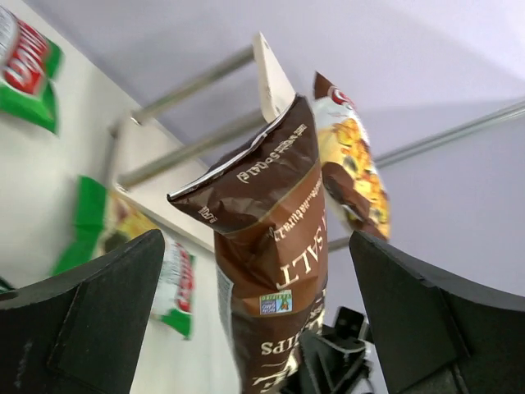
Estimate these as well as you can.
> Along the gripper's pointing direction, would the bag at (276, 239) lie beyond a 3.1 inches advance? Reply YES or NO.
NO
